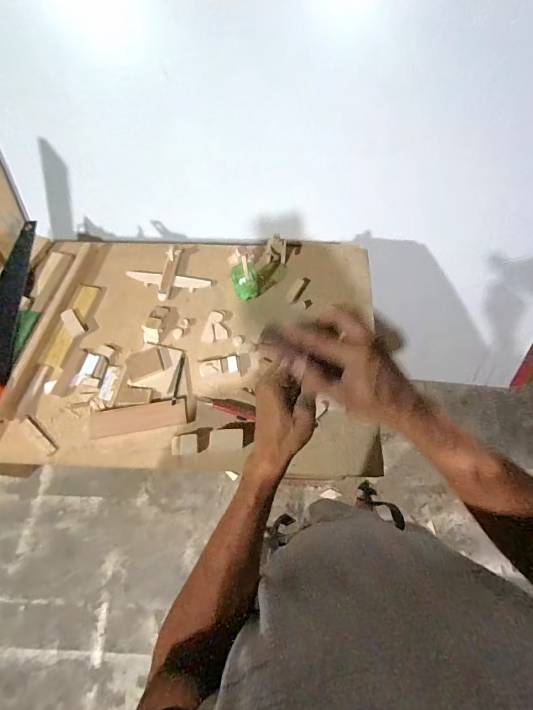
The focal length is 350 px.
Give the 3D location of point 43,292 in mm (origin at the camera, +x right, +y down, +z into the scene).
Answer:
(-512, -145, 818)

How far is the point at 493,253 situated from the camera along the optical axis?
117.6 centimetres

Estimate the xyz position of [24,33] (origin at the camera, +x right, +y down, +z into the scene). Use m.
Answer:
(-0.639, -0.849, 0.916)

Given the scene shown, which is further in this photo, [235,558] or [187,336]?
[187,336]

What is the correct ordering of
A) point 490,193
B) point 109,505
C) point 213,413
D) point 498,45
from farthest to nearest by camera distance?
point 109,505 → point 490,193 → point 498,45 → point 213,413

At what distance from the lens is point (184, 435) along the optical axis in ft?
2.265

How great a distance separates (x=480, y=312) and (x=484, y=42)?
810 mm

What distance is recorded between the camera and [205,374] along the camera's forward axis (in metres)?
0.735

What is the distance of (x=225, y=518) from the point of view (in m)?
0.392

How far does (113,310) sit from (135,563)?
1.015 meters

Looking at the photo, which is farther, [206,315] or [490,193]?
[490,193]

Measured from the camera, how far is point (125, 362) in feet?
2.508

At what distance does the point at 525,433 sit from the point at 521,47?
1279mm

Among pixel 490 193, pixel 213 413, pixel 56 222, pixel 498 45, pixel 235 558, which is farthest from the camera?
pixel 56 222

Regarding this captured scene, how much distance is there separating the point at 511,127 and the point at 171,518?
67.83 inches

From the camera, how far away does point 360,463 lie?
69.2cm

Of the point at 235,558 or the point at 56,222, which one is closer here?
the point at 235,558

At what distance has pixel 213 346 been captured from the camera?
0.772 meters

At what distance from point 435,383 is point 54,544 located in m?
1.614

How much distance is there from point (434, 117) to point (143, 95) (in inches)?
34.21

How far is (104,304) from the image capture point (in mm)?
825

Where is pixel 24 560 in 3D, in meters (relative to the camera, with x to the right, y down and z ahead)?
(-0.901, 0.763, 1.352)

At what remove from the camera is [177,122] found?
105.1 centimetres
